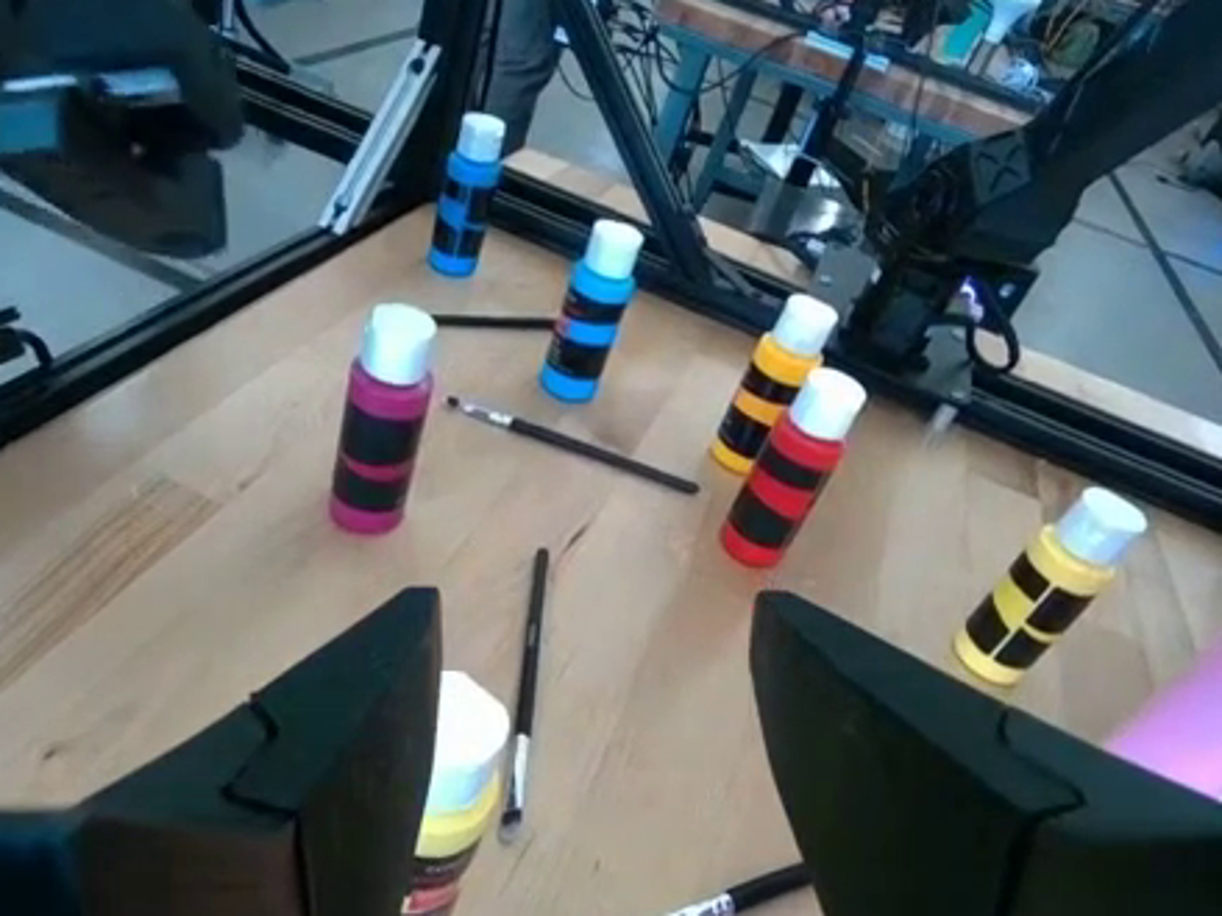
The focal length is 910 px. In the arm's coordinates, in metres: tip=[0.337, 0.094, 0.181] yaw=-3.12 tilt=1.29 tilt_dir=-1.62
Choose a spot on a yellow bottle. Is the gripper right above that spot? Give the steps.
Yellow bottle: pixel (457, 775)
Spot straight below the gripper: below the image
Gap right in the image ≈ -0.001 m
Gap up in the image ≈ 0.052 m
Image right, in the arm's axes = (cos(yaw), sin(yaw)) = (cos(-3.12), sin(-3.12)) = (-1.000, -0.022)
Image up, in the arm's axes = (-sin(yaw), cos(yaw)) = (0.022, -1.000)
Move = gap right × image right + gap up × image up = -0.001 × (-1.000, -0.022) + 0.052 × (0.022, -1.000) = (0.002, -0.052) m
Goal = tip + move = (0.337, 0.094) + (0.002, -0.052) = (0.339, 0.042) m
Length of the move = √(0.002² + (-0.052)²) = 0.052 m
Lined up (within 0.02 m)? 0.052 ≥ 0.02, so no
